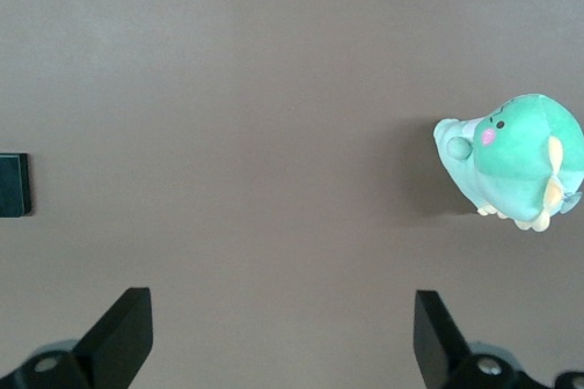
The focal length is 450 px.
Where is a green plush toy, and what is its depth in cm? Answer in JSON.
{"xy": [518, 160], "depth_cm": 41.2}
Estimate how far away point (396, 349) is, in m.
0.62
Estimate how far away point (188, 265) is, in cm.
60.6
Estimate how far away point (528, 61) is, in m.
0.57
